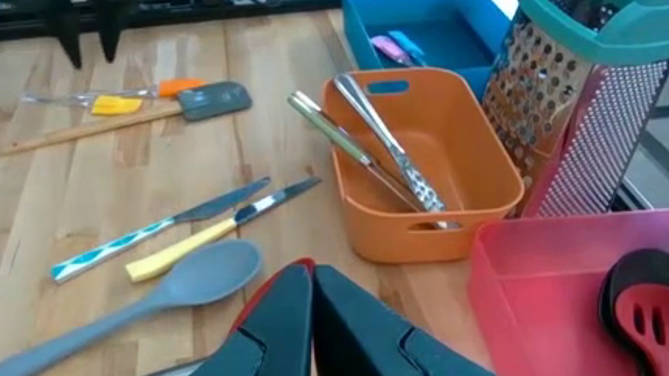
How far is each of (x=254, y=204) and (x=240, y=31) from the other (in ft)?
1.203

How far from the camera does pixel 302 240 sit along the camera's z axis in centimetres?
47.3

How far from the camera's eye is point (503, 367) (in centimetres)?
37.8

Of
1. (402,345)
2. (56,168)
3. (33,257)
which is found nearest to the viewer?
(402,345)

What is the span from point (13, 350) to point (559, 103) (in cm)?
47.1

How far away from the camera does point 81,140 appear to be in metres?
0.561

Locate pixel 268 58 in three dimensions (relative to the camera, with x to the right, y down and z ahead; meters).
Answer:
(-0.093, -0.180, 0.705)

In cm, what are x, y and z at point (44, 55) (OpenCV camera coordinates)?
(-41.9, -19.4, 69.1)

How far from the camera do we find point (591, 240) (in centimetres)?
44.0

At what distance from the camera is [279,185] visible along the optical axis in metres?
0.525

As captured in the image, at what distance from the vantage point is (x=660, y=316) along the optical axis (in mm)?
412

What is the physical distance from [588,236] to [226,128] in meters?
0.381

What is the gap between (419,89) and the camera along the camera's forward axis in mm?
551

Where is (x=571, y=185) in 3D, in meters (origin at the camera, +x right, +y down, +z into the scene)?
(0.195, -0.001, 0.448)

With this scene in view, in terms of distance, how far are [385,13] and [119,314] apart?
577mm

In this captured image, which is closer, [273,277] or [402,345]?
[402,345]

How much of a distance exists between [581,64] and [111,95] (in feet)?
1.705

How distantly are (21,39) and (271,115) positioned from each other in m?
0.438

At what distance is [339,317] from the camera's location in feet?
0.270

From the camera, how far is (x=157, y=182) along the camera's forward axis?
51.7 cm

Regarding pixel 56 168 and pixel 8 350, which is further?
pixel 56 168

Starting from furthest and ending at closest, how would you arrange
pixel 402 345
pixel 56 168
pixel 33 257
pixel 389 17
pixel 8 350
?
pixel 389 17 > pixel 56 168 > pixel 33 257 > pixel 8 350 > pixel 402 345

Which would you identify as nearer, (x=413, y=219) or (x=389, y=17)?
(x=413, y=219)
